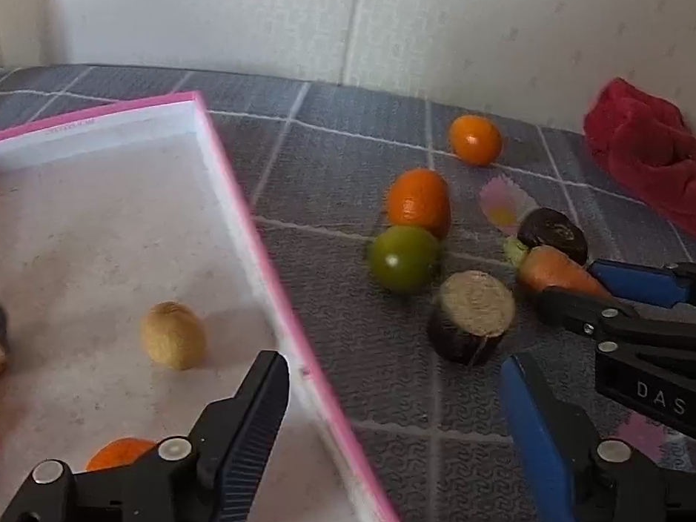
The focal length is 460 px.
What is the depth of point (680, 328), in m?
0.141
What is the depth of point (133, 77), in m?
0.329
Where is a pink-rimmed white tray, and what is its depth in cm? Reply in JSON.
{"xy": [83, 219], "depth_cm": 20.8}
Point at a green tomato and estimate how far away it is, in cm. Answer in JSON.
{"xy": [404, 256], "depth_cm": 20.5}
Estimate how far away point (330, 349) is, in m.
0.191
